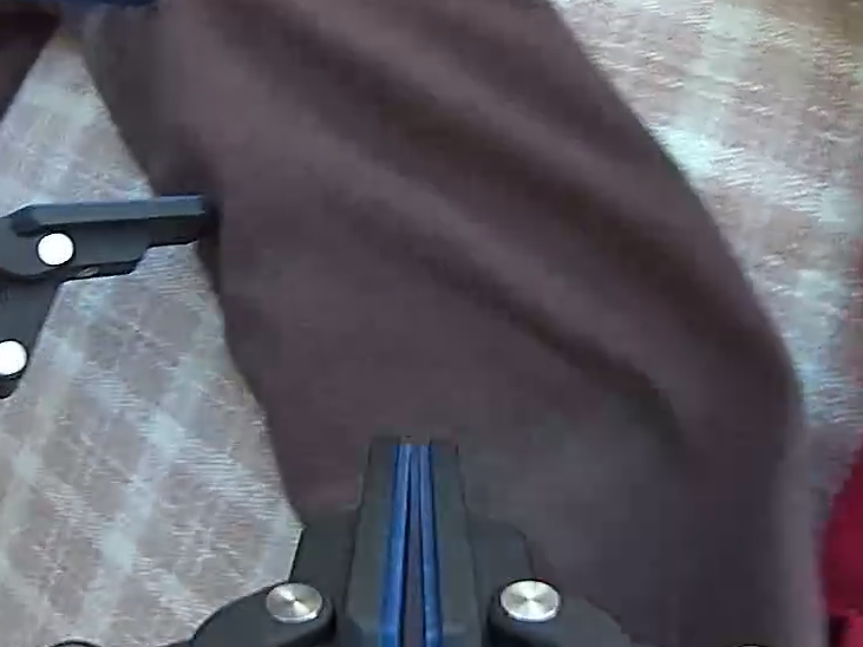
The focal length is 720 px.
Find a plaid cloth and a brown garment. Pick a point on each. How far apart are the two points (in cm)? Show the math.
Plaid cloth: at (108, 502), depth ~ 16.3 cm
Brown garment: at (456, 241), depth ~ 13.4 cm
Offset in the image plane ~ 10.7 cm
Depth offset = 16.3 - 13.4 = 2.9 cm
Straight-line distance = sqrt(offset in the image plane**2 + depth offset**2) = sqrt(10.7**2 + 2.9**2) = 11.1 cm
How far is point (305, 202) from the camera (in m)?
0.146
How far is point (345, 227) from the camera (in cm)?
14.2
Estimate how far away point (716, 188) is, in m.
0.129
